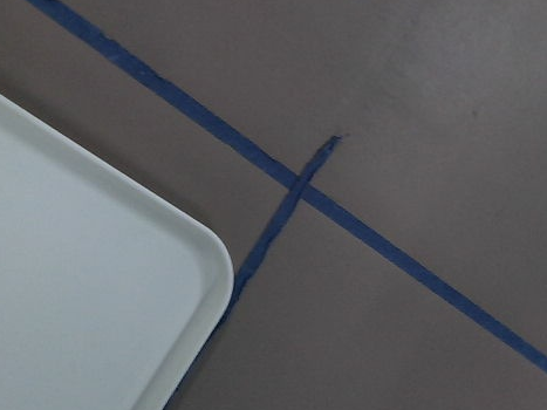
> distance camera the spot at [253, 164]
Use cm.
The camera is 30.9 centimeters from the spot at [253, 164].
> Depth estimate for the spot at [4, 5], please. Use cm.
I'd say 26.2 centimeters.
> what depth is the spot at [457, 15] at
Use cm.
Estimated at 35.1 centimeters.
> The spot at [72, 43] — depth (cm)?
It's roughly 27.3 centimeters from the lens.
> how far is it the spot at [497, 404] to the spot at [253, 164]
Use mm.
Estimated: 245 millimeters.
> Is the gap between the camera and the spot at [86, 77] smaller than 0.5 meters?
yes
